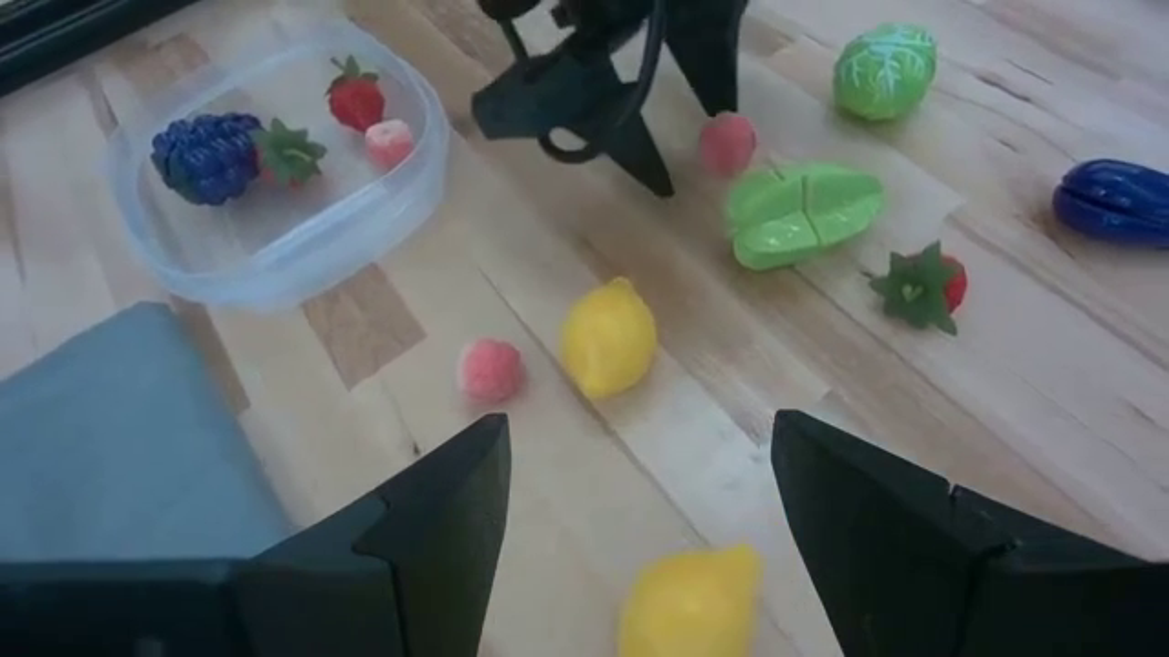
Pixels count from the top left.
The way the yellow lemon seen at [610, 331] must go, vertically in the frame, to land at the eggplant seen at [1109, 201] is up.
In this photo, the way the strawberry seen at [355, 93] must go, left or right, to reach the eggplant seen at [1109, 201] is right.
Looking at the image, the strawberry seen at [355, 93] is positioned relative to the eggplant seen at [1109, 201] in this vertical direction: up.
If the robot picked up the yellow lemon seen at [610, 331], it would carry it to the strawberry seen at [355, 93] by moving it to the left in the frame.
